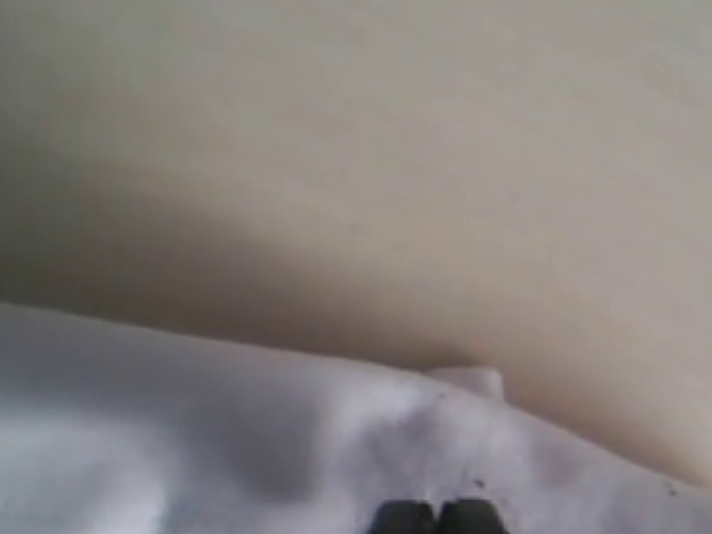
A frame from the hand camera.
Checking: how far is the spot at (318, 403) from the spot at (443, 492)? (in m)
About 0.025 m.

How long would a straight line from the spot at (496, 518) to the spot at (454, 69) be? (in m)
About 0.074 m.

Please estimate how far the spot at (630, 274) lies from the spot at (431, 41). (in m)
About 0.049 m.

